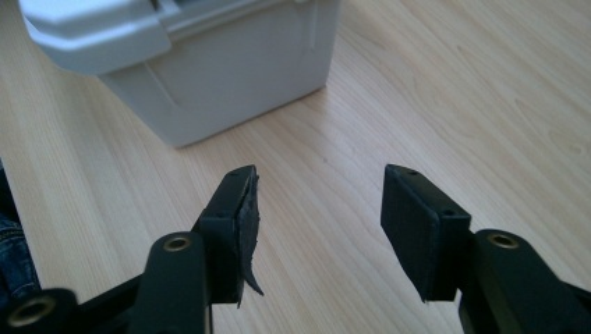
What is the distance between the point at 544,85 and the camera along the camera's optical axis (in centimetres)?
28.2

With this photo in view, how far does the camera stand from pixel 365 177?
25.1 centimetres

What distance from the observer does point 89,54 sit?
13.9cm

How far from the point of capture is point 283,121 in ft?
0.891

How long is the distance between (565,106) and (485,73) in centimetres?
7.3

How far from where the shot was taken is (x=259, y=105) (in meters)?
0.253

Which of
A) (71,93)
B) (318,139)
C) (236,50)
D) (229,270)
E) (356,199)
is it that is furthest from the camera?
(71,93)

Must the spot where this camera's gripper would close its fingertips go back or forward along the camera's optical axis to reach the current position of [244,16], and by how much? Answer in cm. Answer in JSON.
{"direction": "forward", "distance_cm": 5.2}

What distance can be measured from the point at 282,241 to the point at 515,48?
0.296 metres

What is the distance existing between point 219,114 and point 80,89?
6.28 inches

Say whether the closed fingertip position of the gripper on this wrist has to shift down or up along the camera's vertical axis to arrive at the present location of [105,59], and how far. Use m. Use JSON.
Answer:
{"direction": "up", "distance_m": 0.060}

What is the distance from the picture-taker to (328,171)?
9.97 inches

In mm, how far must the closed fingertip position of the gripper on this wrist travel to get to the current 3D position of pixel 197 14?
106

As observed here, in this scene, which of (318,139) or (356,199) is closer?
(356,199)

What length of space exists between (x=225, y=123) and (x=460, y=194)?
20.2cm

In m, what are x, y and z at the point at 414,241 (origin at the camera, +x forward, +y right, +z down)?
(0.081, 0.033, 0.020)

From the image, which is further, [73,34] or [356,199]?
[356,199]

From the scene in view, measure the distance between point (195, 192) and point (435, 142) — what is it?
208 millimetres

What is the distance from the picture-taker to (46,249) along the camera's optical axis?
0.234 m

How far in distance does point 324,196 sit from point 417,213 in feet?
0.546

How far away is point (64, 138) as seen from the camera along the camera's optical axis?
0.270 meters

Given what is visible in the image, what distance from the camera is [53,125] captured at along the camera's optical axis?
0.275m

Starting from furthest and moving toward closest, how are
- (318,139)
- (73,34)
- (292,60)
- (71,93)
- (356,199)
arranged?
(71,93), (318,139), (356,199), (292,60), (73,34)

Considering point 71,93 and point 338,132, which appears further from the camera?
point 71,93

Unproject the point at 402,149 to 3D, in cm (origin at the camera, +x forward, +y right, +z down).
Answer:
(26.0, 9.3, -1.6)

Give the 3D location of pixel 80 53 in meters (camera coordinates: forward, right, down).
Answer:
(0.137, -0.098, -0.052)

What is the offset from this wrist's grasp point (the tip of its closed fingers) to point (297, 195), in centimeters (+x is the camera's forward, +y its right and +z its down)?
(13.4, -0.6, 1.4)
